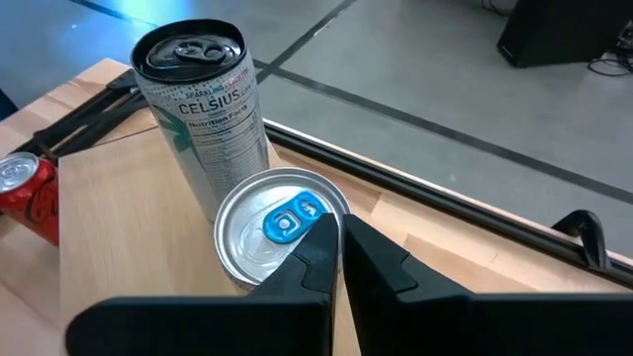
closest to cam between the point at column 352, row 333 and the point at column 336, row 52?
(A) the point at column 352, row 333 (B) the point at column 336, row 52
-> A
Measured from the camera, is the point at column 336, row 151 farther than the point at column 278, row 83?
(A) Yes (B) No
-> B
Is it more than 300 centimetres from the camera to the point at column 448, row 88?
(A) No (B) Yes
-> A
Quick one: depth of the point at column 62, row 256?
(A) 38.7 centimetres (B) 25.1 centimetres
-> B
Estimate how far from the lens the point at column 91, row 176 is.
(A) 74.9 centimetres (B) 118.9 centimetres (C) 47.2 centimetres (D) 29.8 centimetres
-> D
